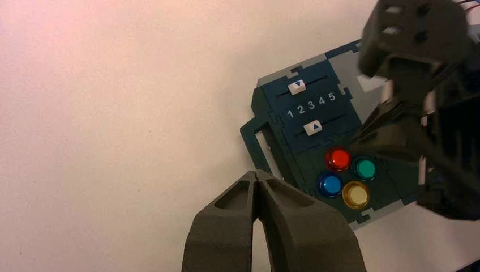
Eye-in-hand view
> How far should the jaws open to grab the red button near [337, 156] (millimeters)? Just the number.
29
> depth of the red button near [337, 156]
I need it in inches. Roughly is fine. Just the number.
12
